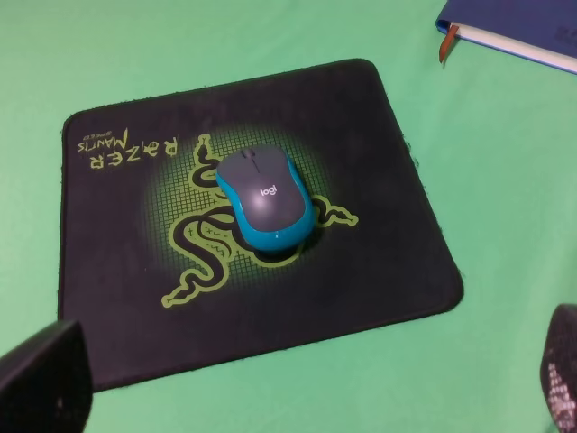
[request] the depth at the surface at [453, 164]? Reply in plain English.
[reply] The z-distance from the camera to the surface at [453, 164] is 41.3 cm.
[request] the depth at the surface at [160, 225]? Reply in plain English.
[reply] The z-distance from the camera to the surface at [160, 225] is 39.8 cm.
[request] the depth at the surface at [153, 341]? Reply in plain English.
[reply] The z-distance from the camera to the surface at [153, 341] is 35.3 cm.
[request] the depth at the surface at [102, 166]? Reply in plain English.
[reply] The z-distance from the camera to the surface at [102, 166] is 43.2 cm.
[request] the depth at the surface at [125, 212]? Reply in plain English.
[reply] The z-distance from the camera to the surface at [125, 212] is 40.7 cm.
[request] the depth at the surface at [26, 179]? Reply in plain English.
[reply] The z-distance from the camera to the surface at [26, 179] is 43.2 cm.
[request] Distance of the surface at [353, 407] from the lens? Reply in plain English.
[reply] The surface at [353, 407] sits 32.5 cm from the camera.
